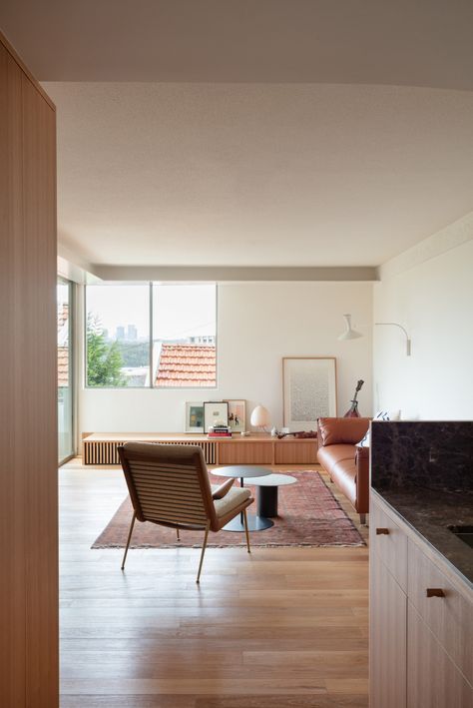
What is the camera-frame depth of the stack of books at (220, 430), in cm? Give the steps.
Opposite edges: (206, 432), (231, 432)
Actual size across the line of sight ~ 31.9 cm
Size in pixels = 231 - 206 = 25 px
Focal length ~ 610 px
Distance from the camera = focal length * actual size / size in pixels = 610 * 31.9 / 25 = 778.4 cm
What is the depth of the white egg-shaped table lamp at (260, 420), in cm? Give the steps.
Opposite edges: (259, 404), (259, 430)
Actual size across the line of sight ~ 33.1 cm
Size in pixels = 430 - 404 = 26 px
Distance from the camera = focal length * actual size / size in pixels = 610 * 33.1 / 26 = 776.6 cm
